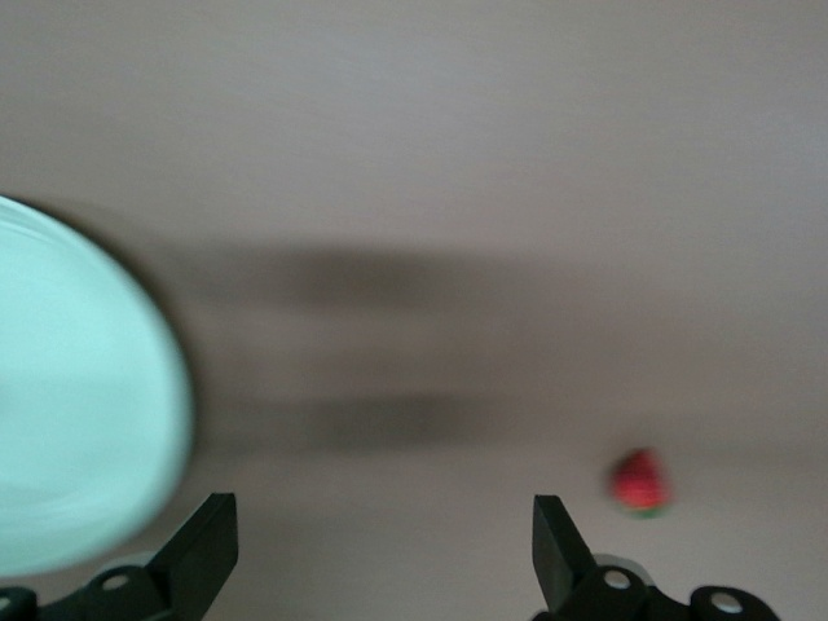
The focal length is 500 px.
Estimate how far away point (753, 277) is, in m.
0.279
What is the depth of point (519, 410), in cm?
28.8
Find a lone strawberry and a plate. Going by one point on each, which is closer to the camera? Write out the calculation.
Lone strawberry: at (639, 481), depth ≈ 29.9 cm
Plate: at (78, 427), depth ≈ 26.4 cm
Compare the depths: 26.4 < 29.9
Answer: plate
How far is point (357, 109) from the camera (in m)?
0.238
